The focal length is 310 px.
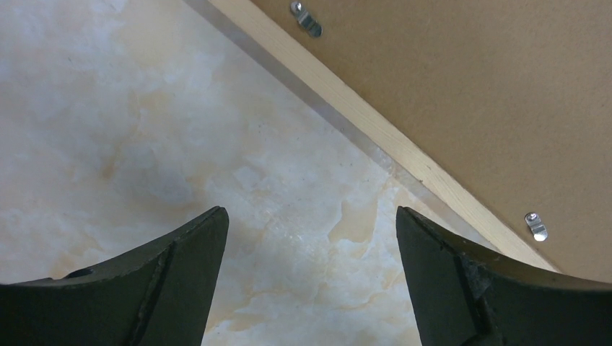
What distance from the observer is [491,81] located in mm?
192

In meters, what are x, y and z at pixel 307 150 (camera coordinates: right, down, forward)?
(-0.002, -0.015, 0.202)

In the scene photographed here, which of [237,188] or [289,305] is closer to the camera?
[237,188]

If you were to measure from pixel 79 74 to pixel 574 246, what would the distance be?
1.149 ft

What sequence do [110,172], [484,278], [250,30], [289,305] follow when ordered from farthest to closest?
1. [289,305]
2. [110,172]
3. [250,30]
4. [484,278]

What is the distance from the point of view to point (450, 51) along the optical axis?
0.19 metres

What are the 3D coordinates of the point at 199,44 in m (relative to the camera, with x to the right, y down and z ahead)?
(-0.067, -0.077, 0.186)

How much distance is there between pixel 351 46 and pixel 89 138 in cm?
17.7

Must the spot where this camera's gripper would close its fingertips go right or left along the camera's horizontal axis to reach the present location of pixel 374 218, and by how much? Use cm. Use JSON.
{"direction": "right", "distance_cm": 4.4}

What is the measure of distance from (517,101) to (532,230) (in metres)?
0.09

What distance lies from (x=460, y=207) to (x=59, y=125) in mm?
269

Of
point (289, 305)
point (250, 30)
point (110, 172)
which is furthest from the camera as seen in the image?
point (289, 305)

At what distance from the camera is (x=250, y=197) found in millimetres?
210

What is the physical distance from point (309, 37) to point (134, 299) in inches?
6.44

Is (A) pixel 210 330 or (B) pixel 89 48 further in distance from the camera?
(A) pixel 210 330

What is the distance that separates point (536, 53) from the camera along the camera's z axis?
0.618 feet

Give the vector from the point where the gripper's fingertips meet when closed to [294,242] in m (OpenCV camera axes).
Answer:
(-0.012, 0.029, 0.069)

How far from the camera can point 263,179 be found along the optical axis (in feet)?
0.68

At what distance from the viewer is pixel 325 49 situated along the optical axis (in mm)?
187

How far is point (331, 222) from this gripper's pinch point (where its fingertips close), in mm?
68

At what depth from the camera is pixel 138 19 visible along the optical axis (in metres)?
0.18

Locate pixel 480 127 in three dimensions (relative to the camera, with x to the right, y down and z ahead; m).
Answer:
(0.109, -0.029, 0.199)

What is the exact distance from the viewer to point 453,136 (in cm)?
20.0

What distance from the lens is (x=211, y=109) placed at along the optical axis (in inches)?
7.70

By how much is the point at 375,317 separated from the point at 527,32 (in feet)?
0.71

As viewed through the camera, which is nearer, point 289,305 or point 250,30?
point 250,30

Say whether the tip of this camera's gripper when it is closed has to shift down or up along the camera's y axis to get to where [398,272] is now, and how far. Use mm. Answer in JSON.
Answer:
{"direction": "down", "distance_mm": 53}
